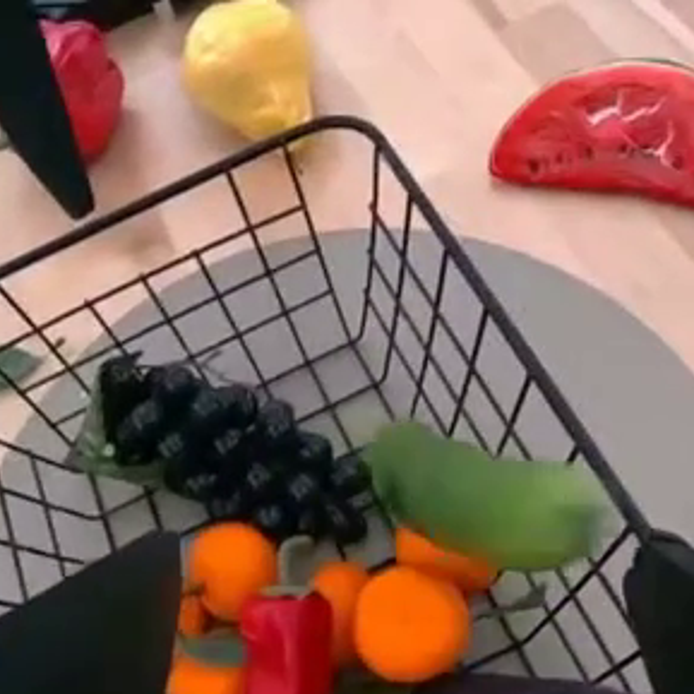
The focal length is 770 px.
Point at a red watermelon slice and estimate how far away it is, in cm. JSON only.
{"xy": [635, 128], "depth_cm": 40.6}
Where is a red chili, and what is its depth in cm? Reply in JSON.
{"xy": [282, 623], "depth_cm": 28.7}
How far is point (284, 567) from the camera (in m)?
0.34
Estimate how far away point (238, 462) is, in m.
0.34
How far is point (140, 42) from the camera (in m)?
0.55
